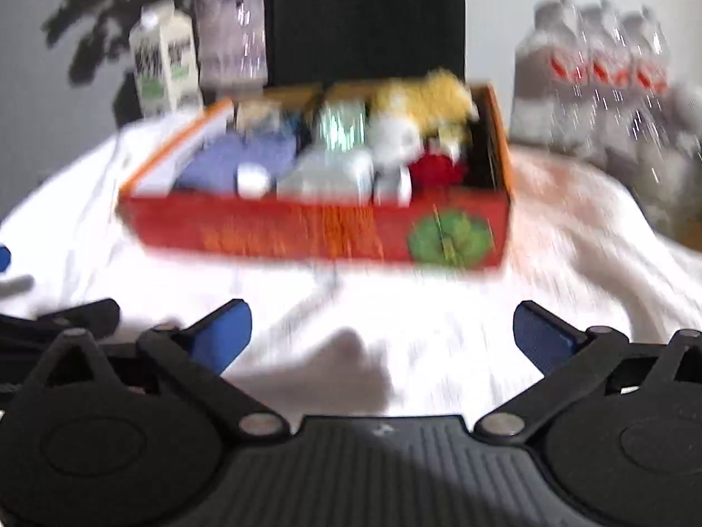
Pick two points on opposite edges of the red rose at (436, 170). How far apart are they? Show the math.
Physical size ≈ 4.4 cm
Endpoints: (410, 178), (463, 162)
Size in the image = √((463 - 410)² + (178 - 162)²) = 55 px
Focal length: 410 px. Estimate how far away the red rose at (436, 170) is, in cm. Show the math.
Distance from the camera = focal length × physical size / size in the image = 410 × 4.4 / 55 = 32.8 cm
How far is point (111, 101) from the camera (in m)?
0.740
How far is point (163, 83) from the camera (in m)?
0.496
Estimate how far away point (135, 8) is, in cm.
62.4
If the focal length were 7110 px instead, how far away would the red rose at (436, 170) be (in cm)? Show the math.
Distance from the camera = focal length × physical size / size in the image = 7110 × 4.4 / 55 = 568.8 cm
